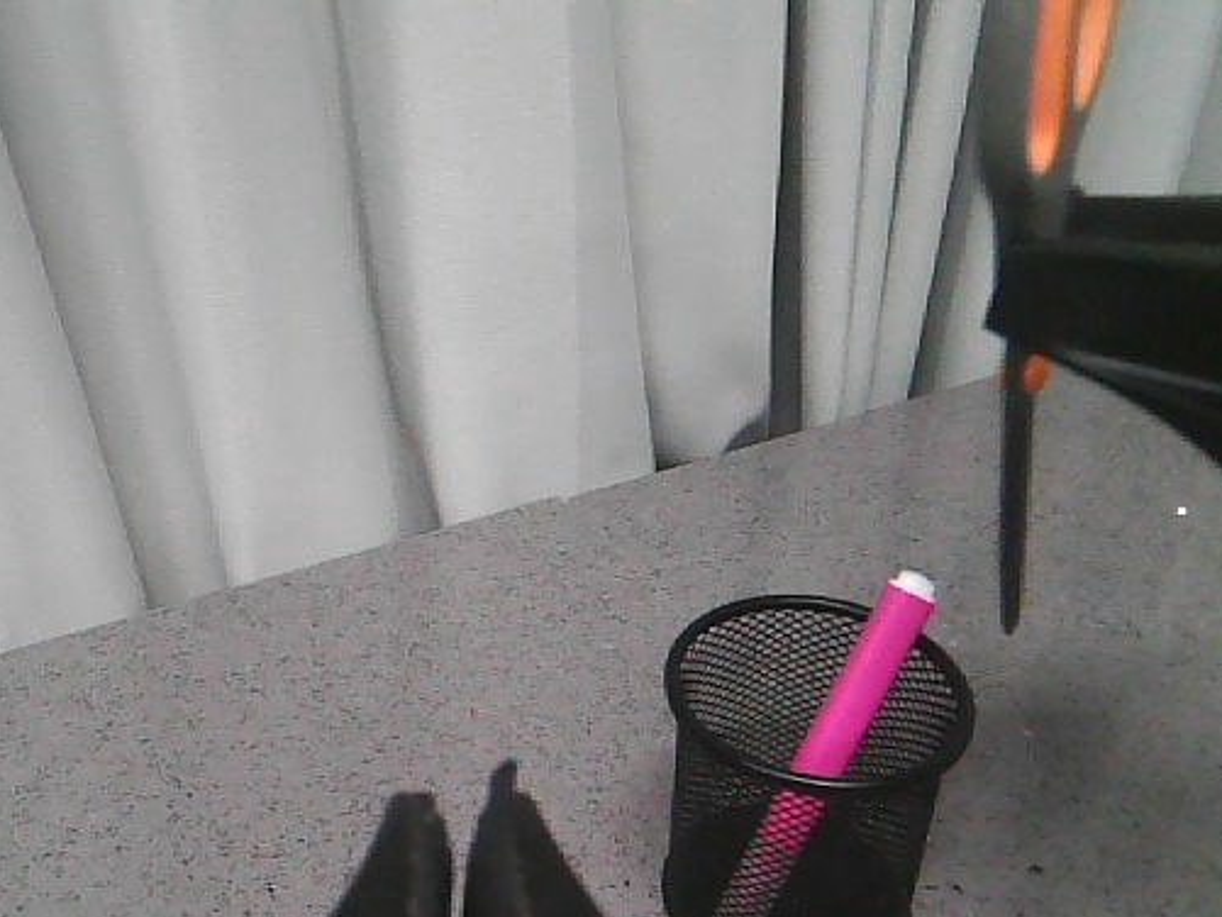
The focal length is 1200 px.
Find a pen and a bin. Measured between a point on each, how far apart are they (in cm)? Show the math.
Pen: at (850, 696), depth ≈ 36.6 cm
Bin: at (750, 840), depth ≈ 35.9 cm
Gap across the image ≈ 5.3 cm
Depth gap = 36.6 − 35.9 = 0.7 cm
Total distance = √(gap across the image² + depth gap²) = √(5.3² + 0.7²) = 5.3 cm
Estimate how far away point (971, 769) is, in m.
0.463
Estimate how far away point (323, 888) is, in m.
0.427
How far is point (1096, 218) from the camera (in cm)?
28.1
